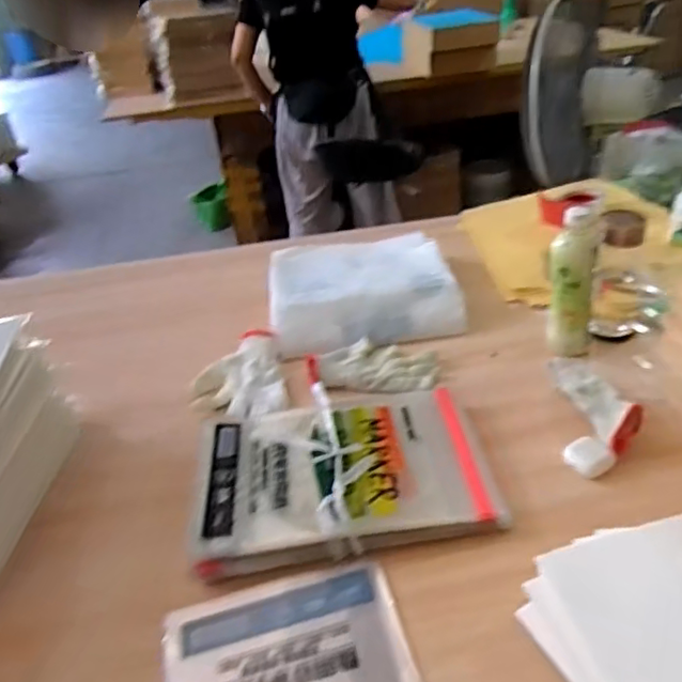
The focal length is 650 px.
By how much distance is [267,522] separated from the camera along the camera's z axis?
2.340 ft

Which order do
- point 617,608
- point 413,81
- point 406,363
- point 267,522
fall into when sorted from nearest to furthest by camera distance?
point 617,608 < point 267,522 < point 406,363 < point 413,81

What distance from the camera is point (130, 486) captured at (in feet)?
2.848

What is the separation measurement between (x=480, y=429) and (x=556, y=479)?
10.7 centimetres

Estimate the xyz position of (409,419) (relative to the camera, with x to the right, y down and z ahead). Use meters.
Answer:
(0.088, 0.098, 0.829)

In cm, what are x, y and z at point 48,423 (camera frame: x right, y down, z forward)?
(-36.7, 10.2, 84.4)

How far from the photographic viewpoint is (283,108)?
2275mm

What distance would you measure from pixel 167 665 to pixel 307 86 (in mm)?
1944

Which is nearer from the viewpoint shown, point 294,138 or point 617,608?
point 617,608

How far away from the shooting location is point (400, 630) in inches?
24.44

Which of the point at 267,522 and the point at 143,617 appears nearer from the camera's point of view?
the point at 267,522

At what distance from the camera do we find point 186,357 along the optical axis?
3.821ft

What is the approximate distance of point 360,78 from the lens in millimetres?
2157

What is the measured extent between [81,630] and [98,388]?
1.138 ft

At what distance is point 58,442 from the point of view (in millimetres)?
854

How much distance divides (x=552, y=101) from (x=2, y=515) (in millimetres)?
1366

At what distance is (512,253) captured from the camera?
1.203 meters

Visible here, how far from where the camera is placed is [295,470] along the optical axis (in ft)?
2.537

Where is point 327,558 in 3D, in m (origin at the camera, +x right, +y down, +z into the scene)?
(-0.013, 0.220, 0.684)

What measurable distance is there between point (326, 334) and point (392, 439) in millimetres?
252

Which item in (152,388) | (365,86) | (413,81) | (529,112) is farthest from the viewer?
(413,81)

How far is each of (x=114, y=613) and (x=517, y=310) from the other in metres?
0.712

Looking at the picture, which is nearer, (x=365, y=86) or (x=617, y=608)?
(x=617, y=608)
